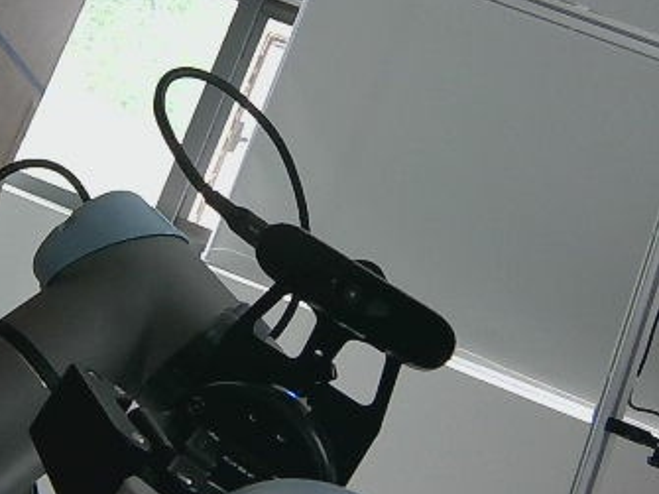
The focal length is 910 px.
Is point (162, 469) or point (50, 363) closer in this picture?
point (162, 469)

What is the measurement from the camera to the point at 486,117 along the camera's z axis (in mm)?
2557

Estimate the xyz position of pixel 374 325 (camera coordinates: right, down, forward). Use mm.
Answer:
(18, 31, 370)

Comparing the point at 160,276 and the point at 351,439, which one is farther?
the point at 160,276

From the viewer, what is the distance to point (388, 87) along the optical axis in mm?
2559

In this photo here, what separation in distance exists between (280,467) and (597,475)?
105.5cm

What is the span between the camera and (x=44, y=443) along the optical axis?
11.06 inches

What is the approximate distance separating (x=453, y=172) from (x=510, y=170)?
0.15 metres

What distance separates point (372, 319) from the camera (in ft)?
1.22

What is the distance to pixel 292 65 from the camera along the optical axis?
8.405ft

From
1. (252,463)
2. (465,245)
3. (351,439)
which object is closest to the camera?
(252,463)

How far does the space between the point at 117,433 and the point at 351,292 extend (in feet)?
0.45

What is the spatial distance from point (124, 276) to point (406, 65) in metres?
2.17

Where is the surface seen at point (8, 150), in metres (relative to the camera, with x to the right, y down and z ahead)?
(-0.459, -0.137, 1.265)

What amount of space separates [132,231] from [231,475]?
22.8cm

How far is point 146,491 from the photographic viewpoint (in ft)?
0.81

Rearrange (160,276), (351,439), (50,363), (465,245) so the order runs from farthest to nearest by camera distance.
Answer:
(465,245) > (160,276) > (50,363) > (351,439)

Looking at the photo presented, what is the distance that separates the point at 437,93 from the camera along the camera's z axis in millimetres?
2560

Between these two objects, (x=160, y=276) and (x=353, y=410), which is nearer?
(x=353, y=410)

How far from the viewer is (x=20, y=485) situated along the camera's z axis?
0.47m

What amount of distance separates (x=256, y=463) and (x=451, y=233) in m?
2.21

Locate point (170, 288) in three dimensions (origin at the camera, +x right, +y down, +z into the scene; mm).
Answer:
(-86, 23, 493)

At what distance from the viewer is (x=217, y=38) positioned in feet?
9.21
